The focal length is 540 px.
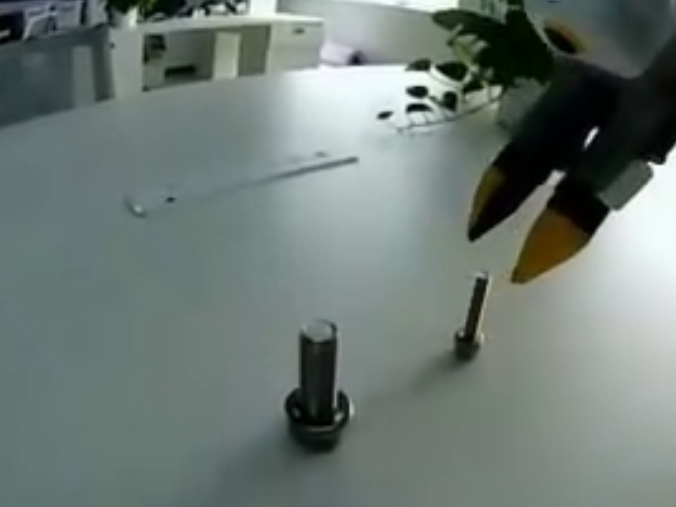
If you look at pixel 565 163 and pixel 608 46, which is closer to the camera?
pixel 608 46

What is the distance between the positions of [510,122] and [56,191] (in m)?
0.731

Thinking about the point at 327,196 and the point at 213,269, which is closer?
the point at 213,269

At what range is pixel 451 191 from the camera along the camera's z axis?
2.049 ft

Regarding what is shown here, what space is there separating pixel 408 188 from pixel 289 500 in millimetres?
437

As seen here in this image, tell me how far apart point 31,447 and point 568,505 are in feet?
0.991

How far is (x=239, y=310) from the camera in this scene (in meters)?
0.381

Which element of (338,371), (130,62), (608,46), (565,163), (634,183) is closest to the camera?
(608,46)

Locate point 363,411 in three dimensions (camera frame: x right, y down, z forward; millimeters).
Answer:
(13, 90, 297)

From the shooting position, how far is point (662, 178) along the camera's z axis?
2.758ft

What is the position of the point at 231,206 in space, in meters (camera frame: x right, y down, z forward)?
(-0.110, -0.050, 0.544)

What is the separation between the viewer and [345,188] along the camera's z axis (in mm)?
601

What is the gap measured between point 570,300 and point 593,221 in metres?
0.179

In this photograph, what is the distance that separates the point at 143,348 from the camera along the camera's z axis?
13.37 inches

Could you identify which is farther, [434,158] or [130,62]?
[130,62]

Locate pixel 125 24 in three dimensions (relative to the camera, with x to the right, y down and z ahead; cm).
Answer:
(-128.6, -137.0, 277.9)

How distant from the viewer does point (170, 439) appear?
0.271 metres

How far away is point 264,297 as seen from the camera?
1.306 feet

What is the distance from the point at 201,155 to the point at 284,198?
18.4cm

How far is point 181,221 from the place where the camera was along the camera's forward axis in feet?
1.674

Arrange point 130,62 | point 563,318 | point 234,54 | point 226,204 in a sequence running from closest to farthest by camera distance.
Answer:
point 563,318 → point 226,204 → point 130,62 → point 234,54

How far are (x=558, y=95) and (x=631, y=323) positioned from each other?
219mm

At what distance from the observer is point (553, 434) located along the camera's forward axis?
28.3 cm
